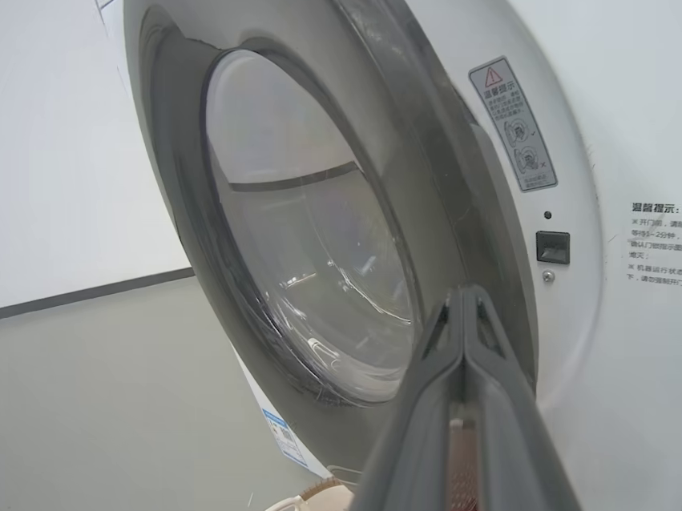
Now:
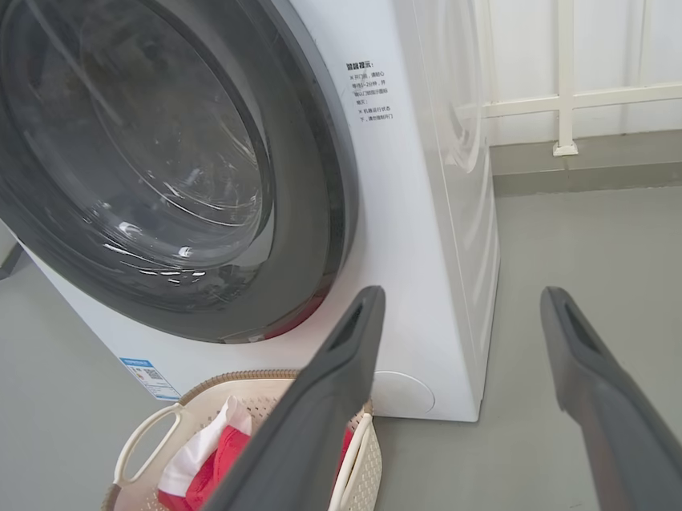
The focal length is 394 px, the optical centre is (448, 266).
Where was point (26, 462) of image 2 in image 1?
[160, 486]
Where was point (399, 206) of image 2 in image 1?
[647, 395]
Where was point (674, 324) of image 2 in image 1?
out of view
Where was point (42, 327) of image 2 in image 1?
[214, 339]
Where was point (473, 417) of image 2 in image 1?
out of view
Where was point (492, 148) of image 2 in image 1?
hidden
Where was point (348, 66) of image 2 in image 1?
[634, 207]
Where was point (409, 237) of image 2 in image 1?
[646, 436]
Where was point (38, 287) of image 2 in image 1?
hidden
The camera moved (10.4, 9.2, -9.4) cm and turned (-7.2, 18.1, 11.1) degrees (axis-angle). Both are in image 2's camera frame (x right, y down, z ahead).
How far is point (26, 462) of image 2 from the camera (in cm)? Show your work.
Match in image 1: (160, 486)
Lens distortion: too large to triangulate
Depth ≈ 68.3 cm
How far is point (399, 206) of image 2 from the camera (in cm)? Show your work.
Match in image 1: (647, 395)
Lens distortion: small
Without the rotation = (647, 395) rotated by (7.2, -18.1, -11.1) degrees = (519, 308)
Disparity in x = 519 − 399 = 120 px
Pixels from centre = 519 − 448 = 71 px
Depth = (focal length × move right − pixels from centre × move ahead) ÷ disparity = (394 × 10.4 − 71 × (-9.4)) ÷ 120 = (4097.6 − (-667.4)) ÷ 120 = 4765 ÷ 120 = 39.7 cm
